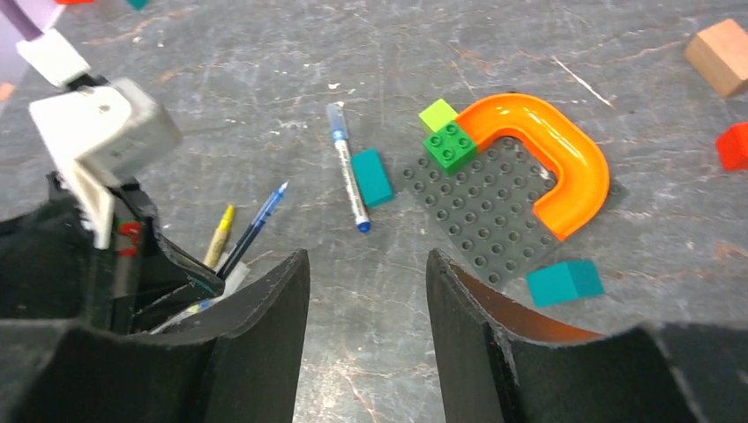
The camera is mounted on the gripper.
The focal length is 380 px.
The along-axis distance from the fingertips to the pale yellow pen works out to 0.139 m.
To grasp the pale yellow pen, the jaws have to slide left.
